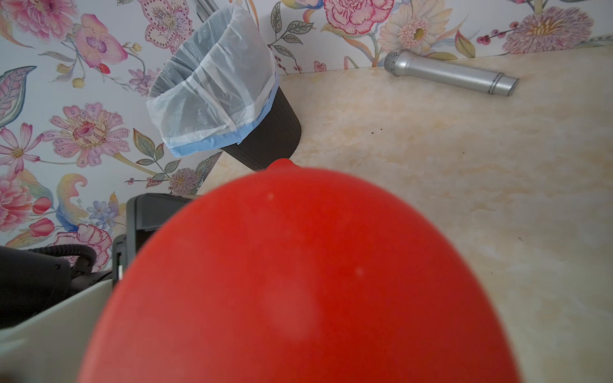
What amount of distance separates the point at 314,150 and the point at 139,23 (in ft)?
1.816

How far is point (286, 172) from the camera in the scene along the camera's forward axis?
0.248ft

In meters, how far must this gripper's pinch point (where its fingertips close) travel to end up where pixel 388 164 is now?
0.355

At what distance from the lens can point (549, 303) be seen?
230 mm

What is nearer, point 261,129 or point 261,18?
point 261,129

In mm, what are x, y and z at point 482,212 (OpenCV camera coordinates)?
(252, 37, 294)

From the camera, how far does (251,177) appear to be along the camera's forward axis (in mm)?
72

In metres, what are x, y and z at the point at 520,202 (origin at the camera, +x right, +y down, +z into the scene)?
(0.288, 0.024, 0.279)

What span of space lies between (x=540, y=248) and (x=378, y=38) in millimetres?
442

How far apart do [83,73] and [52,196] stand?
0.943ft

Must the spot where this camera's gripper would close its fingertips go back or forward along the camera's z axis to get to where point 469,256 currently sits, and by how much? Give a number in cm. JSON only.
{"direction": "forward", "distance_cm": 18.5}

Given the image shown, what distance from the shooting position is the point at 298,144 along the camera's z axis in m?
0.549

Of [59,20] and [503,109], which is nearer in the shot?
[503,109]

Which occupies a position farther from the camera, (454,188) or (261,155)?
(261,155)

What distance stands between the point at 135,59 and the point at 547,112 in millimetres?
861

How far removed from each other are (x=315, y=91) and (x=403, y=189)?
1.256 feet

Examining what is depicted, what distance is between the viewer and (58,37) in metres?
0.467

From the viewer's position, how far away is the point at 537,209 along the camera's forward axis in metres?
0.267

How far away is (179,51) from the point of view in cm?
48.8

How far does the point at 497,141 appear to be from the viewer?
0.323 metres

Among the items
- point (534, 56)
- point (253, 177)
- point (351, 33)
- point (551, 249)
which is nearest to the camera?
point (253, 177)

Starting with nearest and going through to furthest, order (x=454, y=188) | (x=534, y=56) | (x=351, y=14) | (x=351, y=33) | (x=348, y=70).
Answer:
1. (x=454, y=188)
2. (x=534, y=56)
3. (x=351, y=14)
4. (x=351, y=33)
5. (x=348, y=70)

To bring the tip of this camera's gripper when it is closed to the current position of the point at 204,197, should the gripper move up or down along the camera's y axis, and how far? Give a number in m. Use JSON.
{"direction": "up", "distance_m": 0.047}

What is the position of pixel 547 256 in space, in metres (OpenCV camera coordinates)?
(0.285, 0.078, 0.245)

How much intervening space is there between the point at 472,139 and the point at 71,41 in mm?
837

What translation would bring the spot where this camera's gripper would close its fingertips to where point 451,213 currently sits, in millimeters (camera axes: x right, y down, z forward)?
(222, -11, 217)

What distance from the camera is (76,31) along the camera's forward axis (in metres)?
0.483
